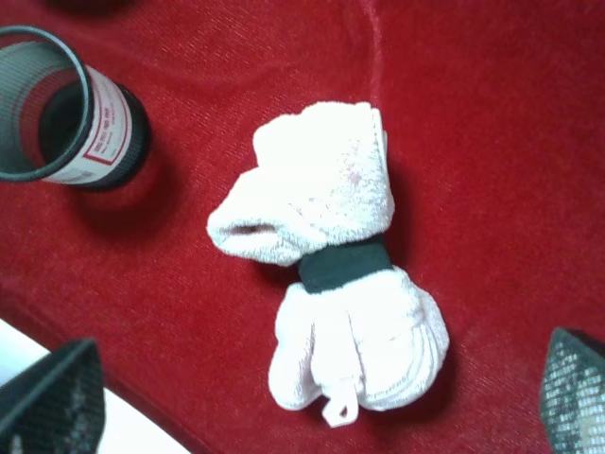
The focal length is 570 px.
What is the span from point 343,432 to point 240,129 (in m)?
0.23

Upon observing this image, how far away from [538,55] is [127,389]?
14.56 inches

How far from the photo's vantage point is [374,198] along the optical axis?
1.091 ft

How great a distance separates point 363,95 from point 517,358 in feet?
0.69

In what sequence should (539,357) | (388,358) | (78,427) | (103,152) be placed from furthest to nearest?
(539,357) → (103,152) → (388,358) → (78,427)

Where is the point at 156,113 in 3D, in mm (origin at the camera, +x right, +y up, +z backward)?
(-107, 83, -419)

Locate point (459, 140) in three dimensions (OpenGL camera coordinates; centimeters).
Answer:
(10.7, 6.0, -39.8)

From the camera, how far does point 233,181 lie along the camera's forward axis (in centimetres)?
41.3

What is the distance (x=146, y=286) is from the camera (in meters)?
0.42

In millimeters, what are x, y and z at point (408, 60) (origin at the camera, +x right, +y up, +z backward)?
(72, 116, -402)

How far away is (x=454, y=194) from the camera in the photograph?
0.40 m

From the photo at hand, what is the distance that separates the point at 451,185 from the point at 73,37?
0.961 feet

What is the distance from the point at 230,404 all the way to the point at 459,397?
0.525 feet

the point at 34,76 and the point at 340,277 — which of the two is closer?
the point at 340,277

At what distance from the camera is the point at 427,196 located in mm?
400

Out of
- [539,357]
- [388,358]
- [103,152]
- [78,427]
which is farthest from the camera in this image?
[539,357]

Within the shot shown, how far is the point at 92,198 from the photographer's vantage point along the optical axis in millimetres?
423

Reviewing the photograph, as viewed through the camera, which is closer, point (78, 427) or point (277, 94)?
point (78, 427)

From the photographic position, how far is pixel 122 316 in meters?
0.42

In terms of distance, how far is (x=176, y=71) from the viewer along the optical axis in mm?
417

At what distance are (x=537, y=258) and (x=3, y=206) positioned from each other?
15.09 inches

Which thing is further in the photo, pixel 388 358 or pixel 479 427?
pixel 479 427

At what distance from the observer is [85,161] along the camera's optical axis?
35.2cm
